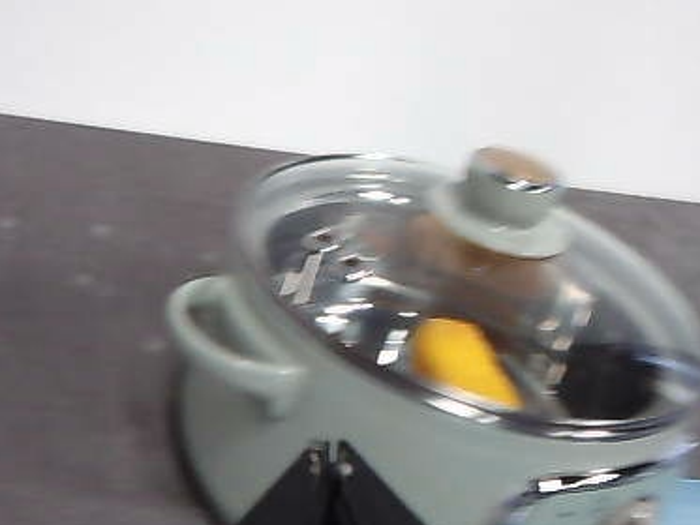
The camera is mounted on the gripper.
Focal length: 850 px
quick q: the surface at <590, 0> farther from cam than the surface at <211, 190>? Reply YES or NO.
YES

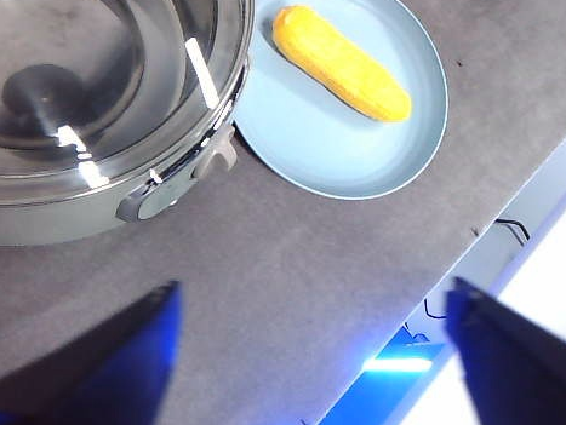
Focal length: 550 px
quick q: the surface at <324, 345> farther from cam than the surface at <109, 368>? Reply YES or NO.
YES

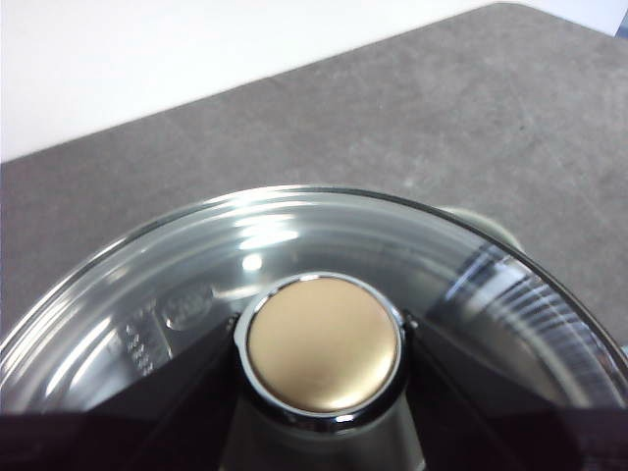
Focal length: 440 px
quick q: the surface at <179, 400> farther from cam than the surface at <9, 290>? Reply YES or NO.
NO

